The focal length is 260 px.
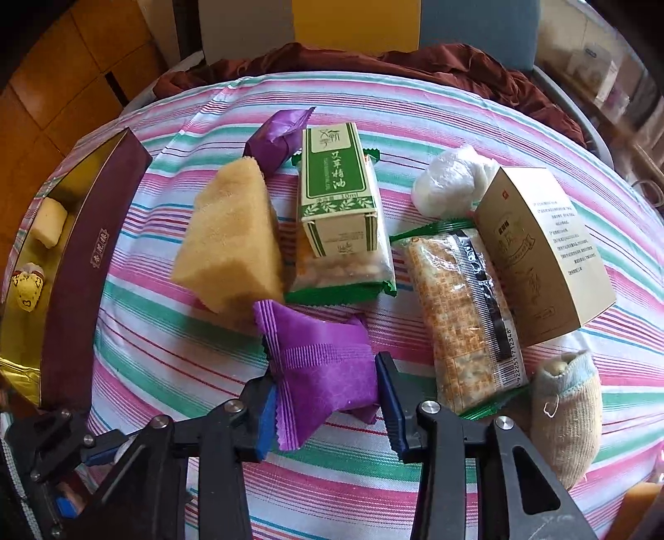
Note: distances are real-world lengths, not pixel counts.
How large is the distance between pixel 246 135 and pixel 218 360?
0.197 m

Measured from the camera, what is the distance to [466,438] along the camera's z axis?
2.48 inches

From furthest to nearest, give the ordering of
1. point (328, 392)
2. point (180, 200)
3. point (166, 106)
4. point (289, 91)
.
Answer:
1. point (166, 106)
2. point (289, 91)
3. point (180, 200)
4. point (328, 392)

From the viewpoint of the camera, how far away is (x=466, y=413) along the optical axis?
0.097m

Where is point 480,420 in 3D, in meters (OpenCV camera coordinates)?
(0.080, 0.069, 0.106)

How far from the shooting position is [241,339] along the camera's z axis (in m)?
0.132

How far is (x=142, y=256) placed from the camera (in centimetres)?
15.7

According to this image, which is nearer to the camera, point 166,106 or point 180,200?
point 180,200

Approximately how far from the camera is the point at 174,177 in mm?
195

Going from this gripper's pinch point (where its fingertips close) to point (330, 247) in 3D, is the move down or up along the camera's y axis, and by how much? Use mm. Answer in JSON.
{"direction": "up", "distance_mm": 56}

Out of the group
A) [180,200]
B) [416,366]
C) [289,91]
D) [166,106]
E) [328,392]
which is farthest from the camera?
[166,106]

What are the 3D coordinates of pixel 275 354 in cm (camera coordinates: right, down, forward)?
(-2.0, 2.3, 9.0)

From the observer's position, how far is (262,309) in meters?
0.092

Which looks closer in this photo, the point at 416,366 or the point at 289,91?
the point at 416,366

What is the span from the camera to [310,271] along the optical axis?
0.126 metres

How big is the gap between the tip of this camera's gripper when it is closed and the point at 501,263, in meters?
0.116

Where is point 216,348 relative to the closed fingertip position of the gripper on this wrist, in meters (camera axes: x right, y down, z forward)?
(-0.064, -0.004, 0.001)

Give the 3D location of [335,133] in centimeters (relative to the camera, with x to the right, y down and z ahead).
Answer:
(0.3, -8.3, 11.7)

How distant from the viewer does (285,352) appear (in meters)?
0.090

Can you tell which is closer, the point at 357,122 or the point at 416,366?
the point at 416,366

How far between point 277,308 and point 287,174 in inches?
4.80

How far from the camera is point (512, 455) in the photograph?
0.154ft

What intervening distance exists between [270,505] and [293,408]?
0.240 ft

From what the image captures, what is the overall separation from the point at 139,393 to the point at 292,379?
0.119 m

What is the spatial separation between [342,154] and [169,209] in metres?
0.150

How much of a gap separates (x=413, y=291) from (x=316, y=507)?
0.424 feet

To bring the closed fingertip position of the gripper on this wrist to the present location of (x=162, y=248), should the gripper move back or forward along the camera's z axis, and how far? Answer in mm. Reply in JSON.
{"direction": "forward", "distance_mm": 28}
